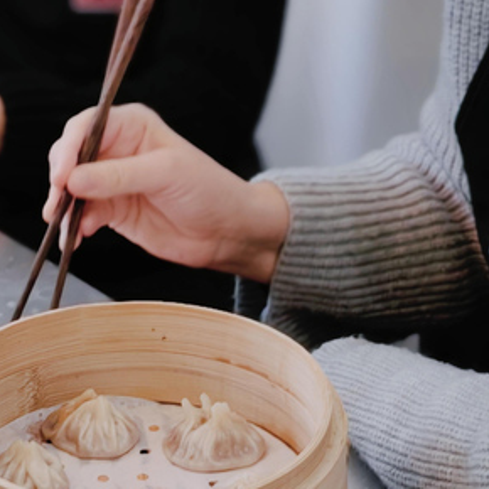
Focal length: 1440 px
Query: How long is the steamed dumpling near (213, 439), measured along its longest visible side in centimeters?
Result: 5.1 centimetres.
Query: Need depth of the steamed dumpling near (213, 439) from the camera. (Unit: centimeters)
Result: 74.4 centimetres.
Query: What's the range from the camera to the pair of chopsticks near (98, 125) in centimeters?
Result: 86.9 centimetres.
